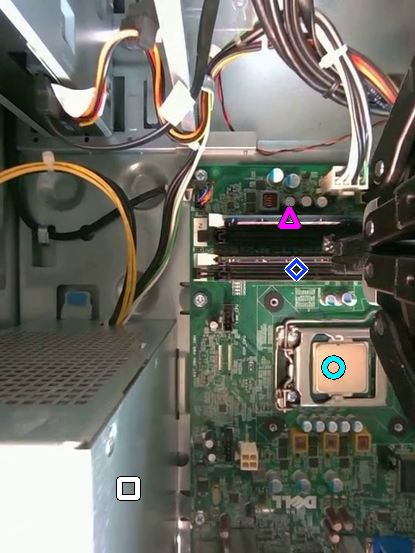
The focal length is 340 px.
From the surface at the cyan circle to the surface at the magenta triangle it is 0.090 m.
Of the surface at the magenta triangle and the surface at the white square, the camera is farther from the surface at the magenta triangle.
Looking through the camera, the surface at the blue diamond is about 0.191 m away.
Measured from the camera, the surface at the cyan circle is 0.197 m away.
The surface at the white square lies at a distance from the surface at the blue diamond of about 0.136 m.
